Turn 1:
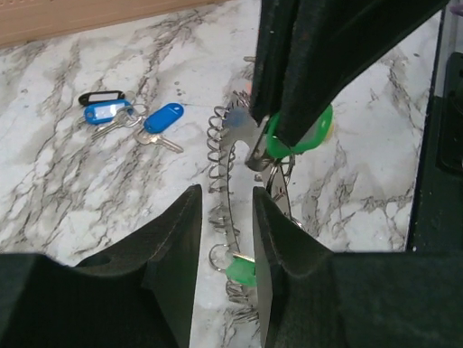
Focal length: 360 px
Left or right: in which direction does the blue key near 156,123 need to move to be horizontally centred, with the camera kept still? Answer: Right
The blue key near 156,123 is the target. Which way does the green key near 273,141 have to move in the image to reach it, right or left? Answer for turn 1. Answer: Left
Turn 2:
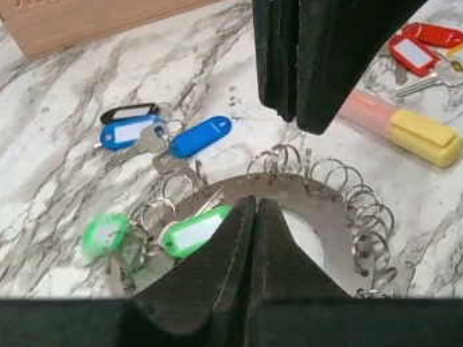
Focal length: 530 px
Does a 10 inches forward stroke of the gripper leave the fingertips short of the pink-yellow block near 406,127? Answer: No
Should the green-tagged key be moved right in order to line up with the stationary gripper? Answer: Yes
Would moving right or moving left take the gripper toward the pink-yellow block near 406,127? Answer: Right
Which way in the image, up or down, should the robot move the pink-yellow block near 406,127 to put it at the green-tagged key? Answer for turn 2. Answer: Down
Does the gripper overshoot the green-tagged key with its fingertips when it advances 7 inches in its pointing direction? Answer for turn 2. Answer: Yes
